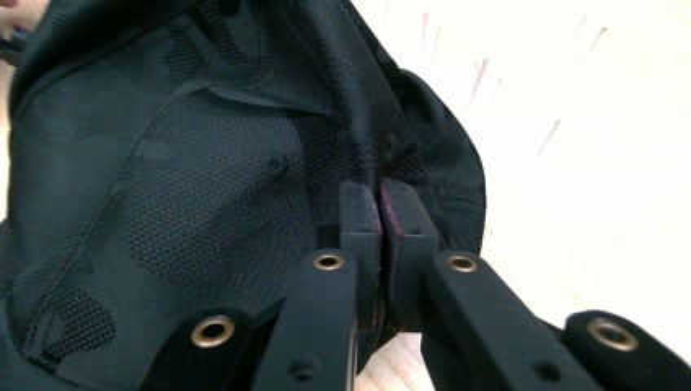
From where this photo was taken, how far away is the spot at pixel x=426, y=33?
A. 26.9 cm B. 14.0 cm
A

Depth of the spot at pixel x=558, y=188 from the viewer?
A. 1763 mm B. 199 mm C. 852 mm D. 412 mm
B

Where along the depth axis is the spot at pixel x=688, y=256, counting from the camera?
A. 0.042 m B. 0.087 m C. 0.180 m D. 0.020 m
C

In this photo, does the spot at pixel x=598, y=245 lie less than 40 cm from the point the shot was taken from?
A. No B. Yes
B

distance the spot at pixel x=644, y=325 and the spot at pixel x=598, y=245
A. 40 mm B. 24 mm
A

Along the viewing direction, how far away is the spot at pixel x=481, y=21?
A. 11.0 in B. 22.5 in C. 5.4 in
A

